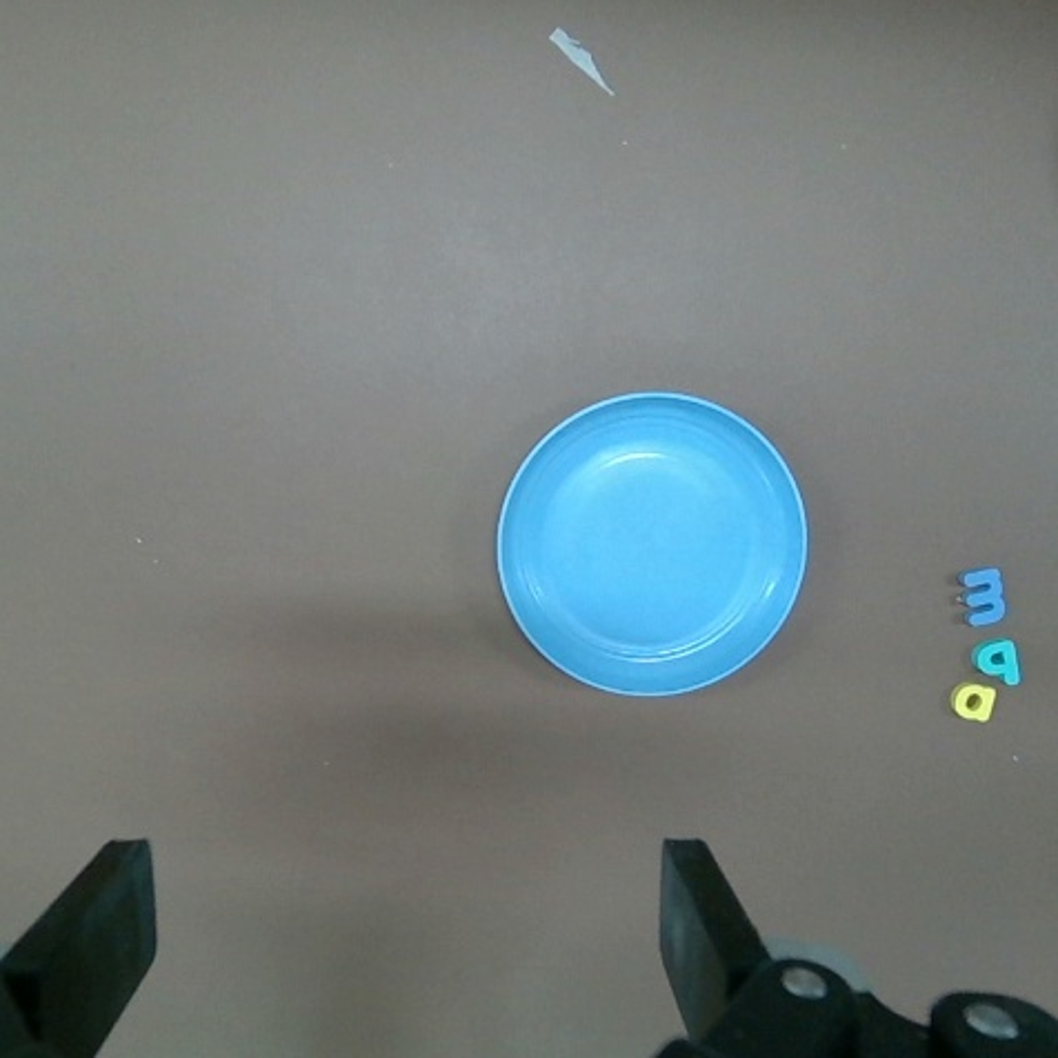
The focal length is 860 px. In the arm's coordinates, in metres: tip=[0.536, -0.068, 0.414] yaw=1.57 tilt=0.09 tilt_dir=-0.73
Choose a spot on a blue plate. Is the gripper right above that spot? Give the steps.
Blue plate: pixel (652, 530)
Where the gripper would land: (488, 529)
Offset right in the image ≈ 0.108 m
Offset up in the image ≈ -0.001 m
Image right, in the arm's axes = (cos(yaw), sin(yaw)) = (cos(1.57), sin(1.57)) = (0.001, 1.000)
Image up, in the arm's axes = (-sin(yaw), cos(yaw)) = (-1.000, 0.001)
Move = offset right × image right + offset up × image up = 0.108 × (0.001, 1.000) + (-0.001) × (-1.000, 0.001) = (0.001, 0.108) m
Target = tip + move = (0.536, -0.068) + (0.001, 0.108) = (0.537, 0.040) m
Length of the move = √(0.001² + 0.108²) = 0.108 m
Lined up (within 0.02 m)? 0.108 ≥ 0.02, so no
